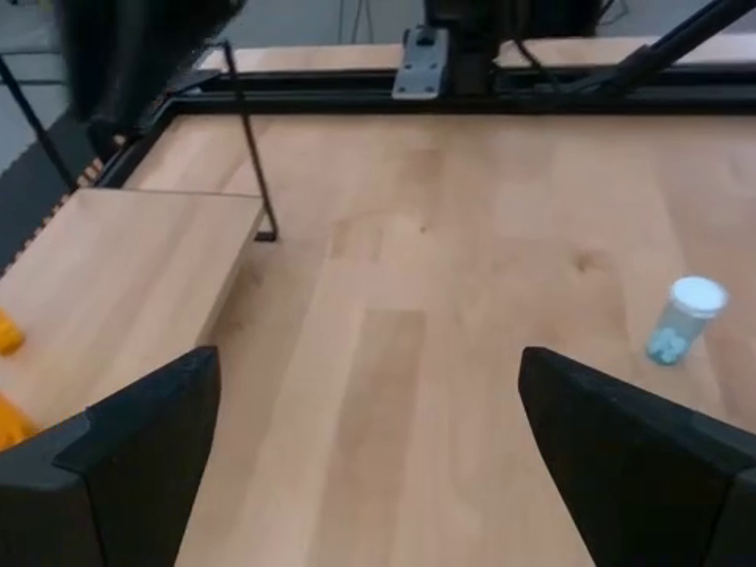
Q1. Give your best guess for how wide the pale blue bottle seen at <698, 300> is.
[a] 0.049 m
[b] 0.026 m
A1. b

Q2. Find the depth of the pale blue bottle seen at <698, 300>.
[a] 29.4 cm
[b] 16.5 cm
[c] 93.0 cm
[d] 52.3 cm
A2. a

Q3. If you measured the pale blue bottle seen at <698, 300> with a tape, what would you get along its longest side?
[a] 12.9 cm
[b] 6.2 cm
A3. b

